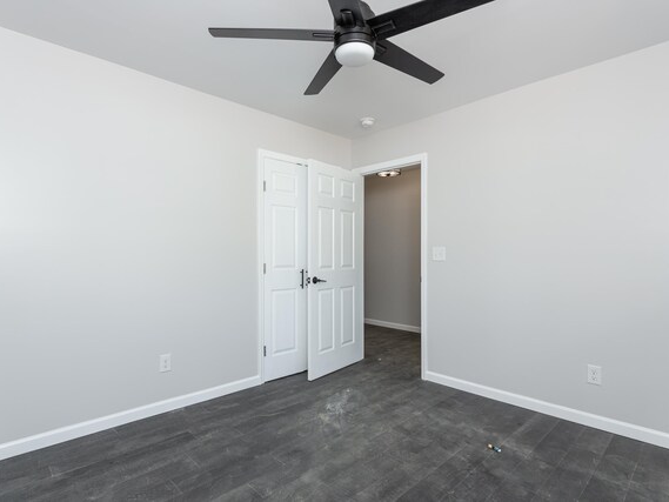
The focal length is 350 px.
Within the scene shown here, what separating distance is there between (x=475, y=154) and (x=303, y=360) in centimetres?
264

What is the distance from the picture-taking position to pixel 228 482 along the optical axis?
6.24ft

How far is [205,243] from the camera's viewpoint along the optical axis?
3.02 m

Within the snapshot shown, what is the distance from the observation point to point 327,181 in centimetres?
367

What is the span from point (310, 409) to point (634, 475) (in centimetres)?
204

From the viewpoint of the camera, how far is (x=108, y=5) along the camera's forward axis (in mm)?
1938

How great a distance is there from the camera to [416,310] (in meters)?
5.42

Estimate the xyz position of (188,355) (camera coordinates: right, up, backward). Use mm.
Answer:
(-1218, -873, -2902)

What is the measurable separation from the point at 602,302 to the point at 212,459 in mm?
2861

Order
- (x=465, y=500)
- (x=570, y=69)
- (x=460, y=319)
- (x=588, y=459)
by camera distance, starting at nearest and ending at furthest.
(x=465, y=500) < (x=588, y=459) < (x=570, y=69) < (x=460, y=319)

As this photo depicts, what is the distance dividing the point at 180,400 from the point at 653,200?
3768 mm

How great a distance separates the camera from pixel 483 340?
3.12m

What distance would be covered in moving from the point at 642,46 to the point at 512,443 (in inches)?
109

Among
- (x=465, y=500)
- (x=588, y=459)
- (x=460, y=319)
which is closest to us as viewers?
(x=465, y=500)

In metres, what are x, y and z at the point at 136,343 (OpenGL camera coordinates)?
(-1.50, -0.70, -2.64)

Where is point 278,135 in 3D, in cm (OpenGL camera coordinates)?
(-57, 117, -354)

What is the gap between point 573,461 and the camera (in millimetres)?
2095

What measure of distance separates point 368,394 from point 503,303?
142 cm

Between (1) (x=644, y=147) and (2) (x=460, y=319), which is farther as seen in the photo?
(2) (x=460, y=319)

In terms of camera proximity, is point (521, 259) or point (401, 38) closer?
point (401, 38)

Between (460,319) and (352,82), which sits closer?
(352,82)

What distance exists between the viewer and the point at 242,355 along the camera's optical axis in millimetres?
3235

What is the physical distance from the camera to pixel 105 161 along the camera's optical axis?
252cm
